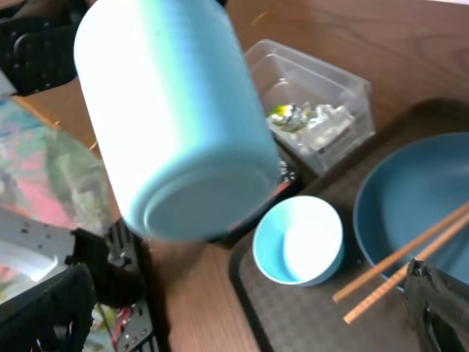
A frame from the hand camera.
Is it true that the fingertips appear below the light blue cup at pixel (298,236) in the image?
Yes.

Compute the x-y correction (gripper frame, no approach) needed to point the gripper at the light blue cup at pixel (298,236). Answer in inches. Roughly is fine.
Move 3in right and 8in down.

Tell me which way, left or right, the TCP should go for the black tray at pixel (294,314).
Hmm, right.

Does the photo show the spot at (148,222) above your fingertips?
Yes.

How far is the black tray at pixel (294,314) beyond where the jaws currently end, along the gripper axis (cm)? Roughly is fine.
Close to 22cm.

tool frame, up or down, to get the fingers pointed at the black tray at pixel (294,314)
You'd move down.

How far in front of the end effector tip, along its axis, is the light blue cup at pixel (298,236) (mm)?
Around 305mm to go.

